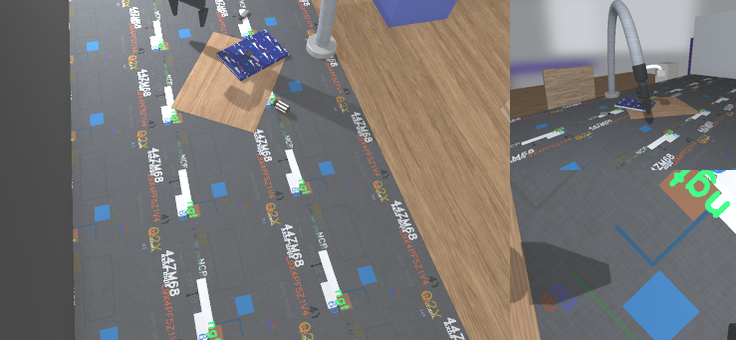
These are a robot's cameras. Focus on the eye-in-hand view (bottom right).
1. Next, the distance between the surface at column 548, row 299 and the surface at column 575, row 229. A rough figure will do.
About 49 millimetres
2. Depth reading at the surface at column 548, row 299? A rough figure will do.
About 181 millimetres
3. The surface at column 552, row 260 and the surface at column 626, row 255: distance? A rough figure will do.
About 48 millimetres
